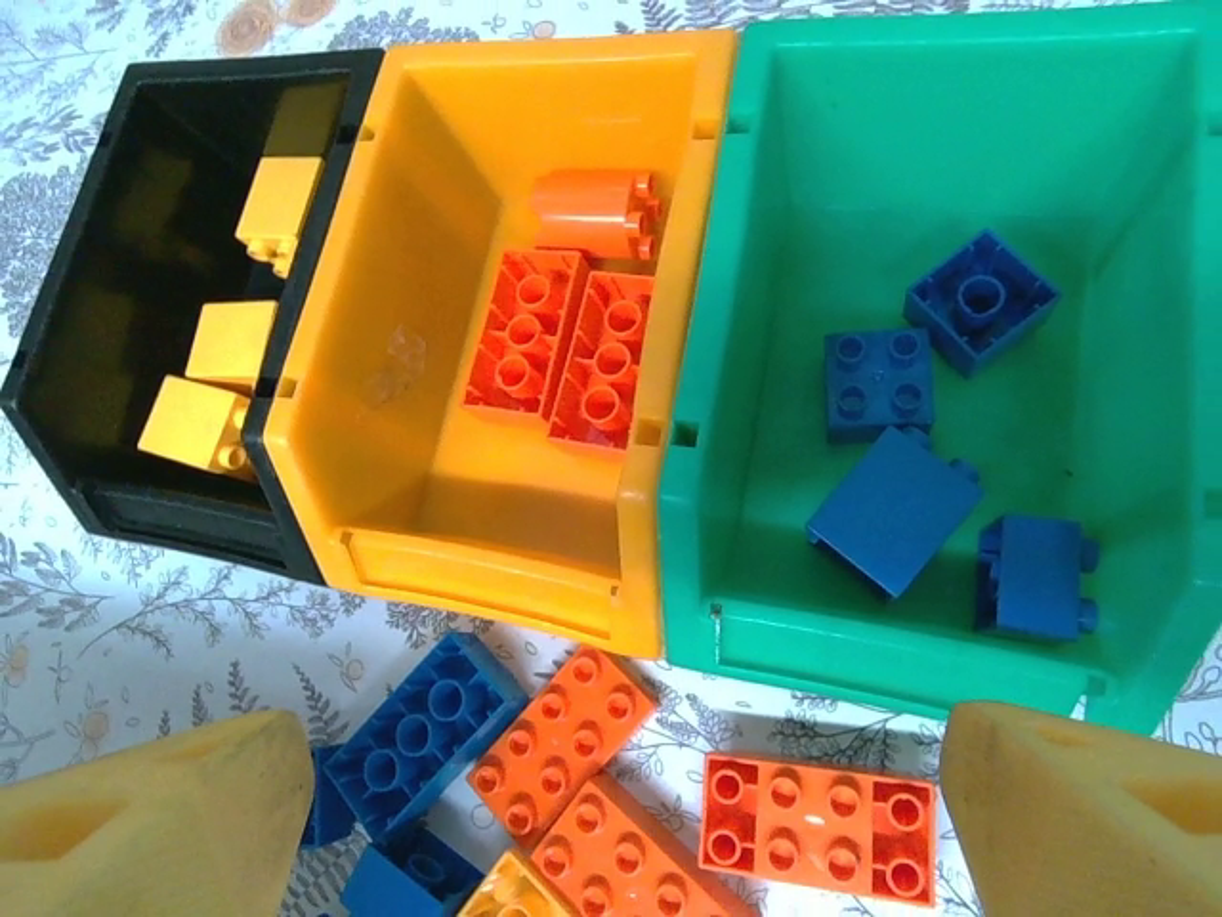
Between the blue brick at (982,300) and the yellow-orange bin at (430,501), which is tinier in actual size?
the blue brick
which way does the yellow-orange bin at (430,501) need to move to get to the blue brick at (982,300)? left or right?
right
